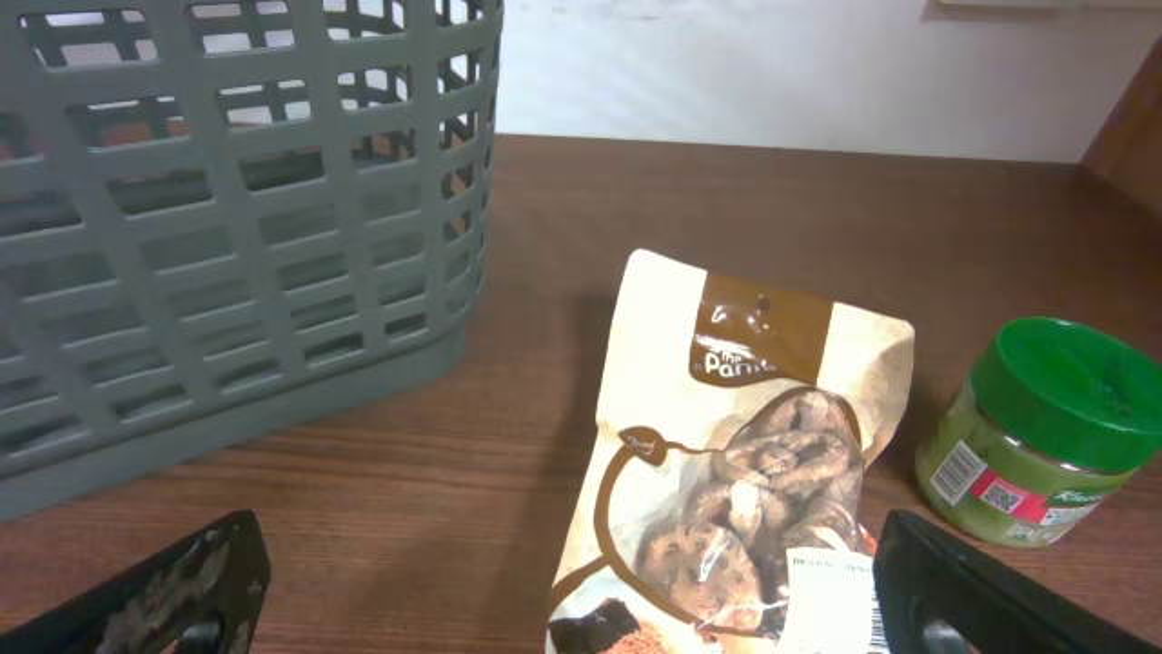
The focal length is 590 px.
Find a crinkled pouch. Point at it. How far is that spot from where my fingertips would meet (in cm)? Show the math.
Where the fingertips would meet: at (574, 541), depth ≈ 9.5 cm
Crinkled pouch: at (756, 380), depth ≈ 29.8 cm
Forward = object depth − fingertip depth = 29.8 − 9.5 = 20.3 cm
Right of the fingertips ≈ 9.1 cm
Down from the fingertips ≈ -0.7 cm
Total distance = √(forward² + right² + down²) = √(20.3² + 9.1² + (-0.7)²) = 22.3 cm
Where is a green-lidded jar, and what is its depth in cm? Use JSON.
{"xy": [1050, 426], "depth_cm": 22.1}
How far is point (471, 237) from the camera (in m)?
0.274
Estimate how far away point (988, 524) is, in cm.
25.8
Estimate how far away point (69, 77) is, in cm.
15.3
